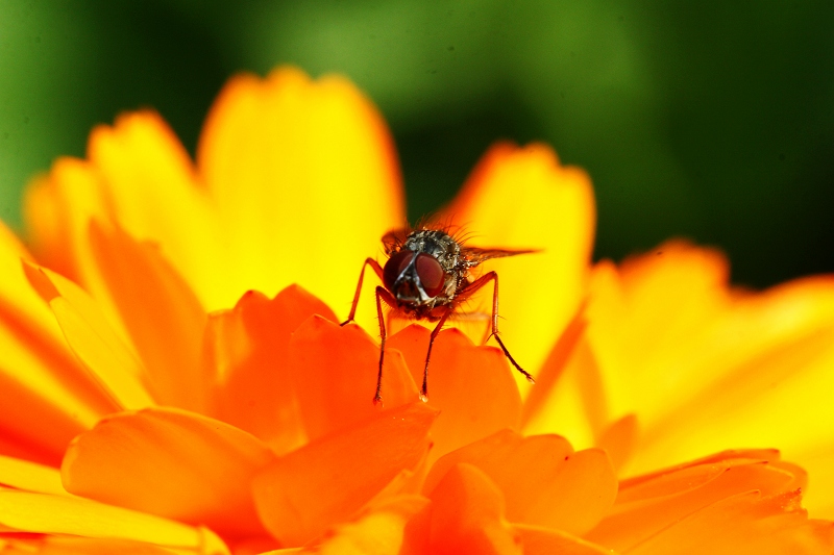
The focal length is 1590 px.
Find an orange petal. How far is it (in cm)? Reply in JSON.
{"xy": [299, 180], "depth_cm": 6.5}
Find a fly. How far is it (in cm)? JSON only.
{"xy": [430, 285], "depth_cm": 5.1}
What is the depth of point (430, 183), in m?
0.07
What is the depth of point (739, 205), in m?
0.07
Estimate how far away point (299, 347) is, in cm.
4.7
